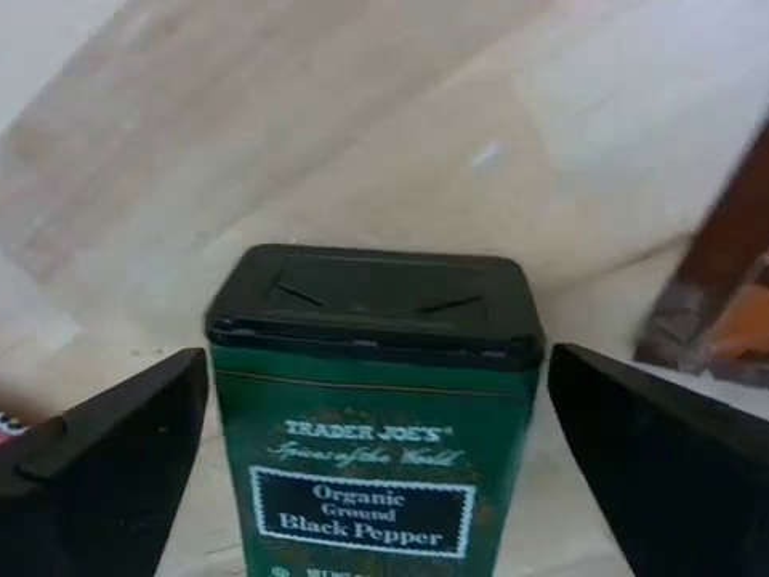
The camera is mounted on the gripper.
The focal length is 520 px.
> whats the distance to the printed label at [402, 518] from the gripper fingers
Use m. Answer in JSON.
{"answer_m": 0.028}
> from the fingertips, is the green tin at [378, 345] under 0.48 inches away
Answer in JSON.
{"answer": false}
